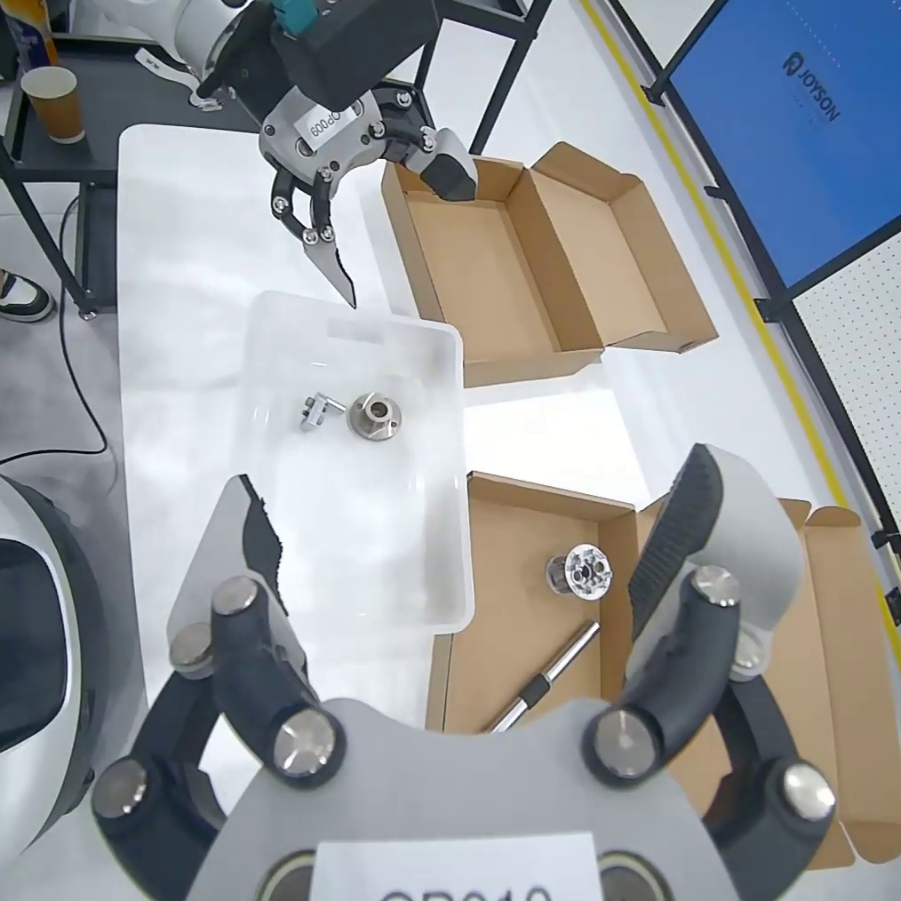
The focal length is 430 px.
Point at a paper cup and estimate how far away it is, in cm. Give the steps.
Position in the image: (49, 88)
Edge pixels: (46, 66), (57, 142)
Size in pixels = √((57 − 46)² + (142 − 66)²) = 77 px
True size ≈ 10.6 cm
Depth = focal length × true size ÷ size in pixels = 430 × 10.6 ÷ 77 = 59.2 cm
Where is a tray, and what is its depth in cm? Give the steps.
Position in the image: (369, 521)
Edge pixels: (341, 306), (357, 633)
Size in pixels = √((357 − 341)² + (633 − 306)²) = 327 px
True size ≈ 31.1 cm
Depth = focal length × true size ÷ size in pixels = 430 × 31.1 ÷ 327 = 40.9 cm
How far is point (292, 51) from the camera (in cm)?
16.8
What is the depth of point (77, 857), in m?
0.650
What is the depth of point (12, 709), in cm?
48.6
